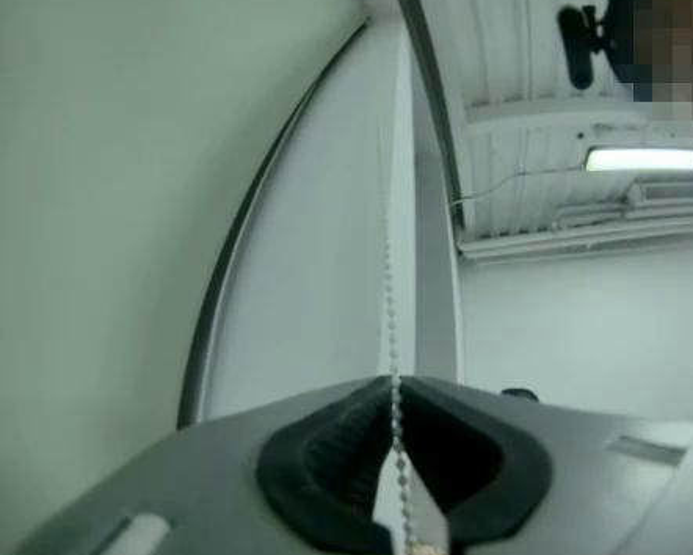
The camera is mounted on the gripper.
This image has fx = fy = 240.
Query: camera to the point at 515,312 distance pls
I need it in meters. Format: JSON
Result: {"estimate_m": 1.824}
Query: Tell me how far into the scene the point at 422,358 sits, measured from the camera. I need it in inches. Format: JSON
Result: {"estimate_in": 33.2}
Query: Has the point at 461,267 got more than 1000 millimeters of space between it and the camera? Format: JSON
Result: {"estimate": true}
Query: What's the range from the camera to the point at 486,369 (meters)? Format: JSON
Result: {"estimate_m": 1.767}
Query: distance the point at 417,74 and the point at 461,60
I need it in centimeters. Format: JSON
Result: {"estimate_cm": 37.0}
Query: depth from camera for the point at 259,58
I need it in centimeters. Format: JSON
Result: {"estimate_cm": 22.1}
